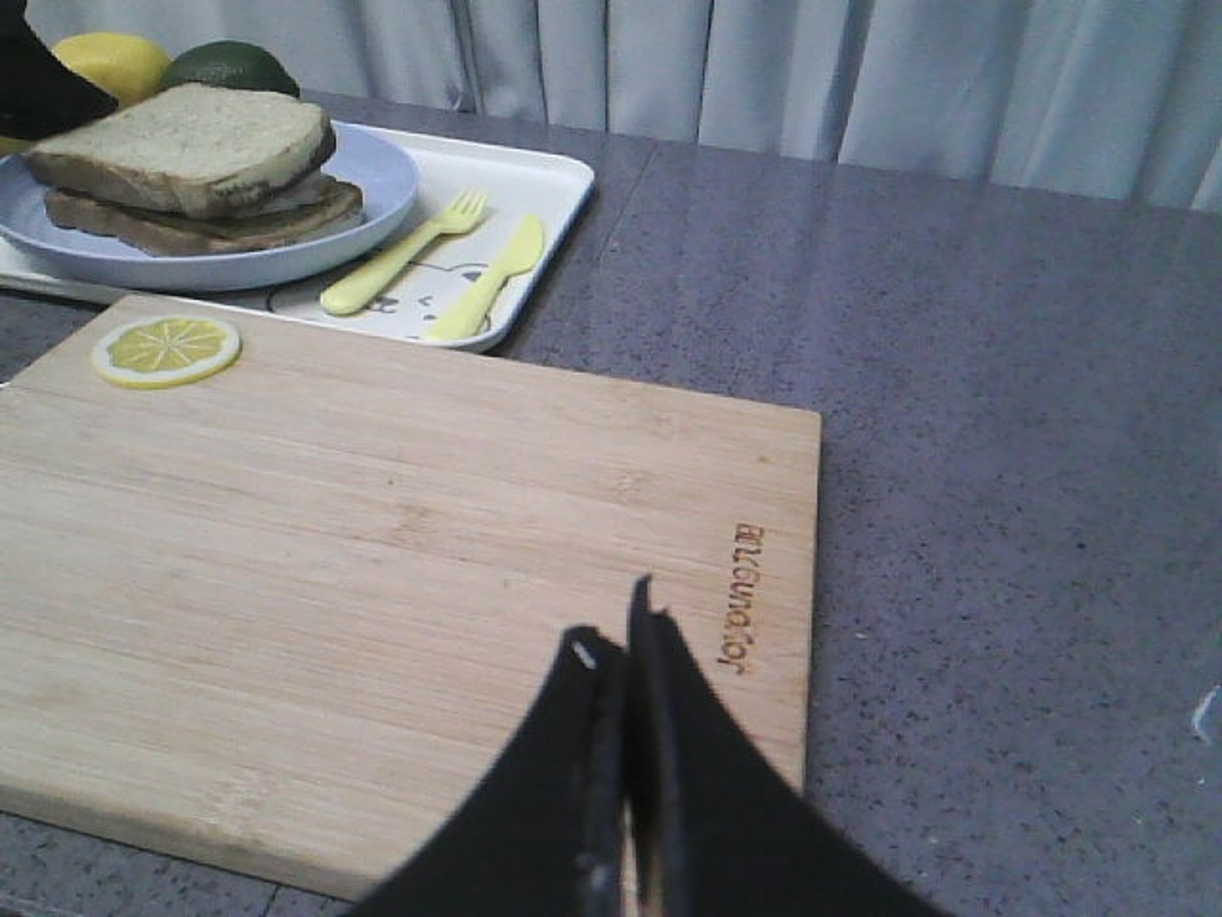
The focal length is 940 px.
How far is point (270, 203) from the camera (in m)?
0.49
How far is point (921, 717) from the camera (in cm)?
30.2
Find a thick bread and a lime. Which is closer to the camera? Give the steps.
Thick bread: pixel (197, 151), depth ~ 48.1 cm
Lime: pixel (235, 65), depth ~ 60.8 cm
Depths: 48.1 < 60.8
Closer to the camera: thick bread
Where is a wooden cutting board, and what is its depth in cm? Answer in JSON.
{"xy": [294, 574], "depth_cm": 31.1}
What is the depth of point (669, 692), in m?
0.09
